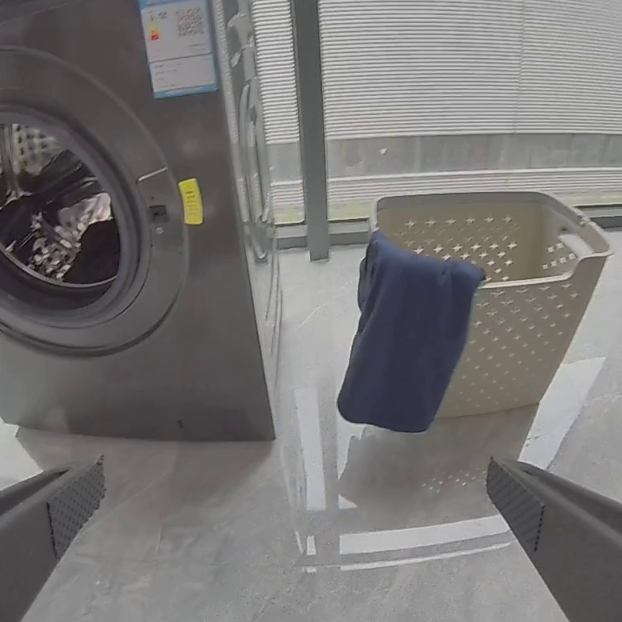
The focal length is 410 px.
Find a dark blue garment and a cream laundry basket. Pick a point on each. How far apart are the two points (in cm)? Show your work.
Dark blue garment: at (413, 301), depth ~ 53.7 cm
Cream laundry basket: at (540, 254), depth ~ 74.7 cm
Gap in the image plane ~ 34.7 cm
Depth gap = 74.7 - 53.7 = 21.0 cm
Distance = sqrt(gap in the image plane**2 + depth gap**2) = sqrt(34.7**2 + 21.0**2) = 40.6 cm
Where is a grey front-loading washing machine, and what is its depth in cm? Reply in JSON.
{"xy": [48, 80], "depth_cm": 39.5}
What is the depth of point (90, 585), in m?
0.487
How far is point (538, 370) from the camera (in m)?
0.646
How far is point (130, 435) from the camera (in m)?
0.713
